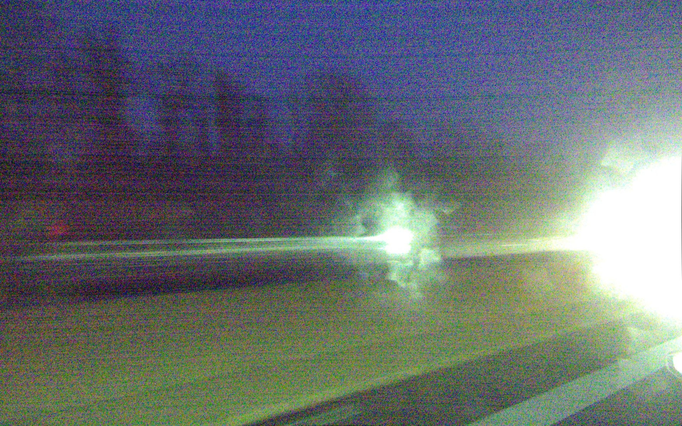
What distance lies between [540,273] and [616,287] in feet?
7.14

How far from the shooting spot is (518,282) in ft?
15.0

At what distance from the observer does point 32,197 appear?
30.9 meters

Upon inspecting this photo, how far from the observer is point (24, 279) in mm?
3484

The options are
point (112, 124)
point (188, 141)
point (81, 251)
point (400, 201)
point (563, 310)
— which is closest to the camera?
point (563, 310)

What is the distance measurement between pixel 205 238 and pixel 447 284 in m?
30.5

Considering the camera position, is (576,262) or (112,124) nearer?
(576,262)

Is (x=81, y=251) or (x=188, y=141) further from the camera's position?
(x=188, y=141)

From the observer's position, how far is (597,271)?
5.62m

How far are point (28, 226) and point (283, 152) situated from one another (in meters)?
23.7

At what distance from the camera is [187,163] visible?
41.3 meters

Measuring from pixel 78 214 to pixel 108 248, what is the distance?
760cm

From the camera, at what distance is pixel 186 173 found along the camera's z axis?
135 feet

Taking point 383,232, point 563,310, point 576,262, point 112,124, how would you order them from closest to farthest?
point 563,310 → point 576,262 → point 112,124 → point 383,232

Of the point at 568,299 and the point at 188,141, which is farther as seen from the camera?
the point at 188,141

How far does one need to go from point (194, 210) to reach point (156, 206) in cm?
369

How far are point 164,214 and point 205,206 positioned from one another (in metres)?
4.01

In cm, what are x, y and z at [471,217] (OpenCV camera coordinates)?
(2400, 42, 6586)

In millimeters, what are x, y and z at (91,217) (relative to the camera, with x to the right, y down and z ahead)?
(-23006, 194, 31952)

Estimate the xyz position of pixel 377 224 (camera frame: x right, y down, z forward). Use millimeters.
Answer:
(4836, 1207, 50448)

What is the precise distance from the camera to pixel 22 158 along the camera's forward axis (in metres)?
39.8

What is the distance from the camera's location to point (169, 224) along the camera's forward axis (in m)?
34.7

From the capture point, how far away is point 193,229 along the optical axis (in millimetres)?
35338
